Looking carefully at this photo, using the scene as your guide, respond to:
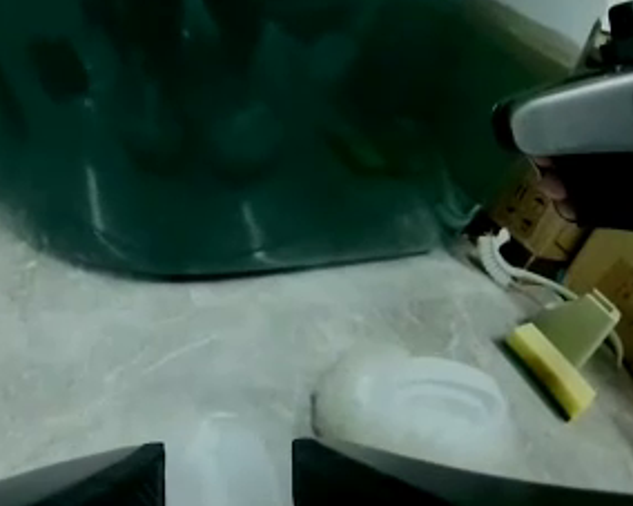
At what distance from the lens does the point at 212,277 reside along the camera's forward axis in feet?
1.189

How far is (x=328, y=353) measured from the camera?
0.335 m

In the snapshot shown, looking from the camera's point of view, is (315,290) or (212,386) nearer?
(212,386)

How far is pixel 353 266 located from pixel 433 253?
240mm

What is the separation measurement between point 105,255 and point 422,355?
364 millimetres

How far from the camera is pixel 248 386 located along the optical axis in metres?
0.263

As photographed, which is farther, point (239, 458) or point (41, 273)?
point (41, 273)

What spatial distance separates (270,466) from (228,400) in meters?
0.062

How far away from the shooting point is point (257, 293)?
37.0 centimetres

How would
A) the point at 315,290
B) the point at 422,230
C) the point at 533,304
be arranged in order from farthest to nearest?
the point at 533,304, the point at 422,230, the point at 315,290

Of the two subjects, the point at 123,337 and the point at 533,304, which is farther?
the point at 533,304

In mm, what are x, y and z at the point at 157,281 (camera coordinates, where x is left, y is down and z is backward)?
(165, 29, -321)

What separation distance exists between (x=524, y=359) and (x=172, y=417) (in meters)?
0.468

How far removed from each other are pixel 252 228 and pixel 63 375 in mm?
214

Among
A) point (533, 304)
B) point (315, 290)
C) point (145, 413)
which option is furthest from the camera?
point (533, 304)

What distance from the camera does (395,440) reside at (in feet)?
0.696

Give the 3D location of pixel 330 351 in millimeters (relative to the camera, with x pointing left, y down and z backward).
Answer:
(-17, 99, -338)

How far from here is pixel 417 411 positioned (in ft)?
0.752

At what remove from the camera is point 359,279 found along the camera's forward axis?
1.560 ft

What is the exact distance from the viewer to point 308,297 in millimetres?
399

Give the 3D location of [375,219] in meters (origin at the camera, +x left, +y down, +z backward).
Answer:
(-0.072, -0.040, -0.417)

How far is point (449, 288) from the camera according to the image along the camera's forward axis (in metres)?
0.561

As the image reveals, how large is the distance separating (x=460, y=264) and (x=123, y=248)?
0.610 metres
